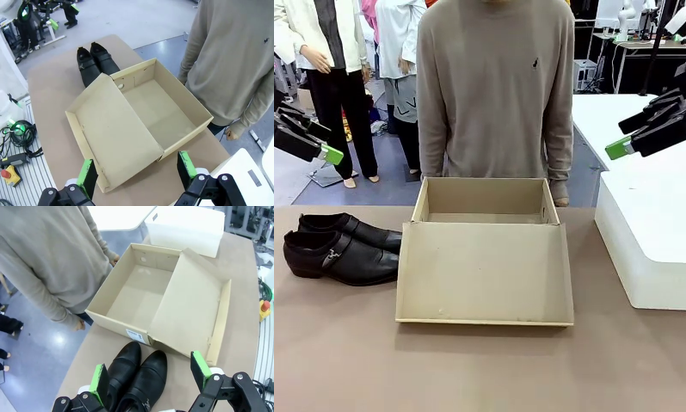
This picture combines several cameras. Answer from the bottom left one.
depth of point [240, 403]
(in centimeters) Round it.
7cm
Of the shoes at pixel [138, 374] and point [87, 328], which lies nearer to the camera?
the shoes at pixel [138, 374]
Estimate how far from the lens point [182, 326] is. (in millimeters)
427mm
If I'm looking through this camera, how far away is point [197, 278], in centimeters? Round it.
50cm
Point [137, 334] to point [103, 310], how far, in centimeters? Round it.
20cm
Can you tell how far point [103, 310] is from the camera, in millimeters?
559mm
